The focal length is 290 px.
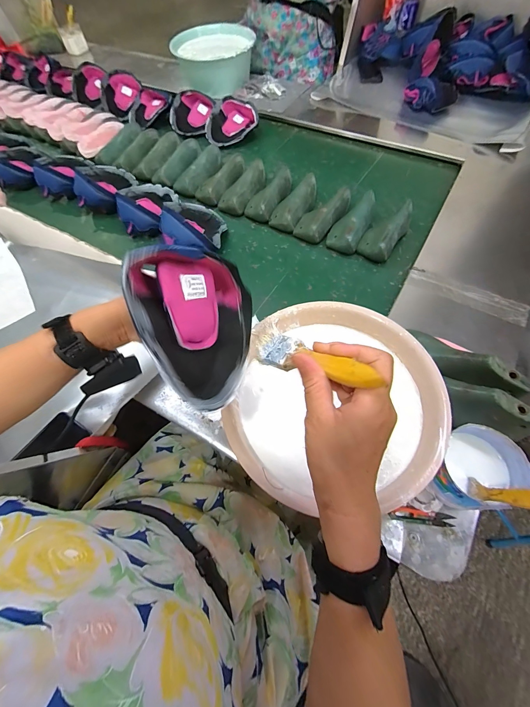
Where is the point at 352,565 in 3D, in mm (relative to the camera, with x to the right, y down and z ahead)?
(63, 153, 212)

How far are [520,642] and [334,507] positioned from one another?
4.086 ft

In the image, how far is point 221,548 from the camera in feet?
1.277

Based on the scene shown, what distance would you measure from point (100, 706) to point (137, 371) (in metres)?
0.280

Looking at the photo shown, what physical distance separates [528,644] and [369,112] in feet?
5.943

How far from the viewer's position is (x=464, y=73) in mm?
979

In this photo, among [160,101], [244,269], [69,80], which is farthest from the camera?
[69,80]

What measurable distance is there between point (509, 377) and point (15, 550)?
0.618 m

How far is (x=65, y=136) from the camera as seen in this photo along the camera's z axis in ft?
3.406

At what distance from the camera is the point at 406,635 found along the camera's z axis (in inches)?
35.77

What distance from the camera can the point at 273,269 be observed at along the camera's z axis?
0.735 m

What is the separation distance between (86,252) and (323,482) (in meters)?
0.702

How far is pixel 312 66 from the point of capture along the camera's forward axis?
1.169 metres

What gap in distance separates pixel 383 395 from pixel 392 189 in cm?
87.8

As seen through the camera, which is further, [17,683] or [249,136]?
[249,136]

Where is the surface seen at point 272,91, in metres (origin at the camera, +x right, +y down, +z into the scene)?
(0.028, -1.015, 1.139)

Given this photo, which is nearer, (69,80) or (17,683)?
(17,683)

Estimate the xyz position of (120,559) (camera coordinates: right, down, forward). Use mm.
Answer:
(-120, 171, 245)

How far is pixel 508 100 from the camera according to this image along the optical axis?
3.249 feet

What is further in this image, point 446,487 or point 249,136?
point 249,136

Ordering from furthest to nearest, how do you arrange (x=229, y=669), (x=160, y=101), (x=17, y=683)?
(x=160, y=101), (x=229, y=669), (x=17, y=683)

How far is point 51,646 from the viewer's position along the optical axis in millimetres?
167

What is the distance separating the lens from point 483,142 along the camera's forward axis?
917 millimetres
